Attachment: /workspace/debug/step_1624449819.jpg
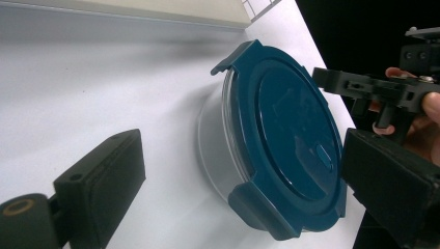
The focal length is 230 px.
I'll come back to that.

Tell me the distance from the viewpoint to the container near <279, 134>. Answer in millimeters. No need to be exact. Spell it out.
one hundred fifty-nine millimetres

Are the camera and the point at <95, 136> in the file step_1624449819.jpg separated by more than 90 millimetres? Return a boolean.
true

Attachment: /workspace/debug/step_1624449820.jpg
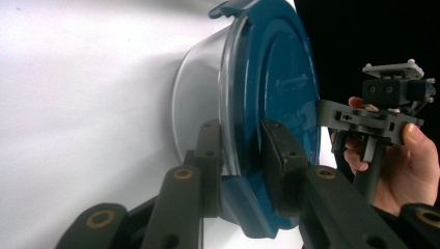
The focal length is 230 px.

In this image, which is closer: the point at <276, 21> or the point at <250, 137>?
the point at <250, 137>

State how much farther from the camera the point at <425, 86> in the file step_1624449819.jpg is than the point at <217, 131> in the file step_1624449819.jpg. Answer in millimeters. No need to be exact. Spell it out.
fifty-three millimetres

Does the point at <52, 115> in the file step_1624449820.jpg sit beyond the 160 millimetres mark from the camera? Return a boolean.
false

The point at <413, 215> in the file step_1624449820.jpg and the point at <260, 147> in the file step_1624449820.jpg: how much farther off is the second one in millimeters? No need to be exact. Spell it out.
fifty millimetres

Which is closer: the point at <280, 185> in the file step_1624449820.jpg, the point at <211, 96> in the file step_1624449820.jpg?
the point at <280, 185> in the file step_1624449820.jpg

